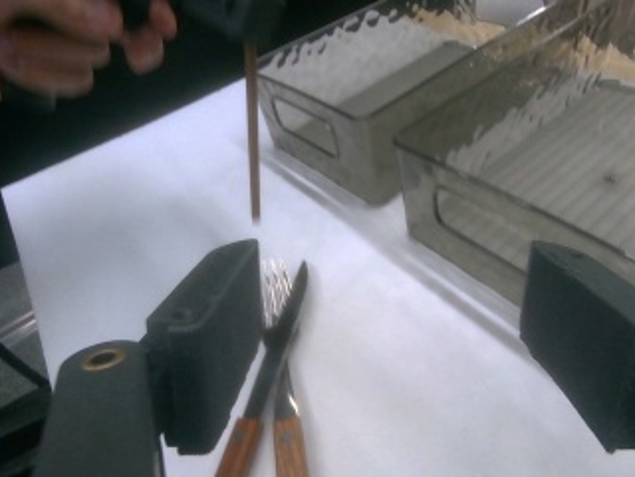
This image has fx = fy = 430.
Camera-wise, point <503, 384> or point <260, 366>, which is closer? Point <503, 384>
Estimate the distance from the camera to point <328, 454>. (in cm) A rough figure will do. Roughly 21 centimetres
depth from camera for point <100, 203>
(in cm) A rough figure will do. Roughly 41 centimetres
Using depth, how far is point <100, 203> from point <423, 338> (cm)? A rough figure will do. Roughly 32 centimetres
Point <503, 384> and point <475, 426>: distance (cm)? A rough figure will do. Roughly 3 centimetres
Do you think point <475, 426> or point <423, 338> is closer to the camera? Point <475, 426>
Distance from point <260, 366> to point <328, 454> (cm)? A rough figure will do. Roughly 6 centimetres
Distance of point <542, 384> from the lens (cm)? A rough figure will do. Roughly 20 centimetres
